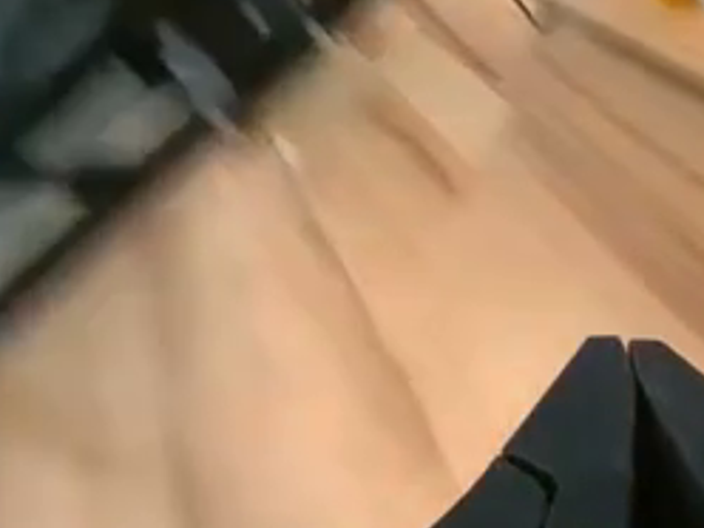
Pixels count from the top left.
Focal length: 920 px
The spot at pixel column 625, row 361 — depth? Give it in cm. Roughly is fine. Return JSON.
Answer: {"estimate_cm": 9}
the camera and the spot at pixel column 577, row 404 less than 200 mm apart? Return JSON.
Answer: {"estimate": true}
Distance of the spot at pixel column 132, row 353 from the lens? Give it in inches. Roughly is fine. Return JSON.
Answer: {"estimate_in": 26}
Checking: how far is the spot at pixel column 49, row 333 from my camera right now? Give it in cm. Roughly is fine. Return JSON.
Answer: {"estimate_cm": 78}
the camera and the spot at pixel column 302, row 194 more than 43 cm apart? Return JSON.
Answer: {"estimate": true}
